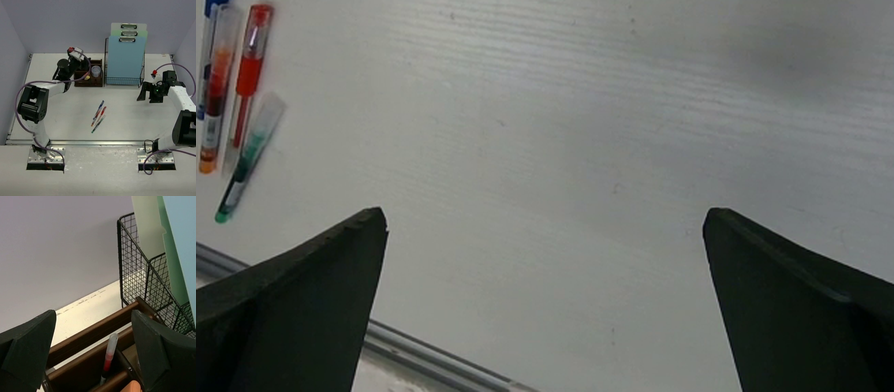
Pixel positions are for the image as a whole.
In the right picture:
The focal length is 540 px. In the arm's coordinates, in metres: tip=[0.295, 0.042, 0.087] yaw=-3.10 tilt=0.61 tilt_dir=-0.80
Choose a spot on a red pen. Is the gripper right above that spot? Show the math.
Red pen: at (248, 68)
Going straight down, the gripper lands at: (642, 110)
Gap right in the image ≈ -0.240 m
Gap up in the image ≈ -0.006 m (as if seen from straight overhead; perspective puts the point's pixel above the landing spot)
Image right, in the arm's axes = (cos(yaw), sin(yaw)) = (cos(-3.10), sin(-3.10)) = (-0.999, -0.042)
Image up, in the arm's axes = (-sin(yaw), cos(yaw)) = (0.042, -0.999)
Move = gap right × image right + gap up × image up = -0.240 × (-0.999, -0.042) + (-0.006) × (0.042, -0.999) = (0.240, 0.016) m
New position = tip + move = (0.295, 0.042) + (0.240, 0.016) = (0.535, 0.058) m
Length of the move = √(0.240² + 0.016²) = 0.241 m
Lined up (within 0.02 m)? 0.241 ≥ 0.02, so no
